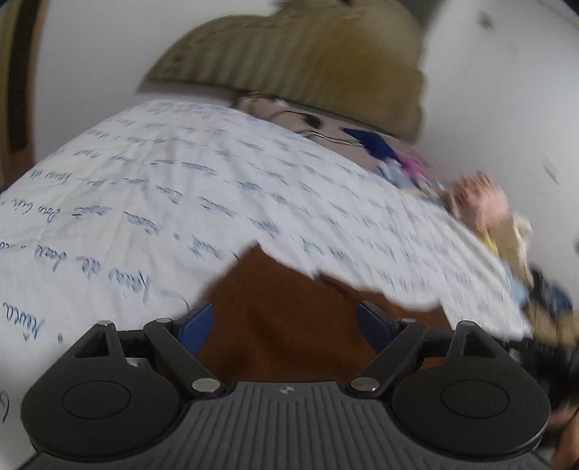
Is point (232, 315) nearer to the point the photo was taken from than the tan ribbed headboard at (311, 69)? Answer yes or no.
Yes.
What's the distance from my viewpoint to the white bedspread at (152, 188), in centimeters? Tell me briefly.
The estimated depth of the white bedspread at (152, 188) from the camera is 27.9 cm.
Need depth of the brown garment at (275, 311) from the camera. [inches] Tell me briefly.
From where the picture was taken, the brown garment at (275, 311) is about 9.6 in away.
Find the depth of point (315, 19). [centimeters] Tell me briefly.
Measured from the camera, point (315, 19) is 84.1 cm away.
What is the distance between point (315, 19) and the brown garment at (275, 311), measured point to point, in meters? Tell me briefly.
The Euclidean distance from point (315, 19) to the brown garment at (275, 311) measures 1.156 m.
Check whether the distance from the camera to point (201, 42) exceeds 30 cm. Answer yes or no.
Yes.
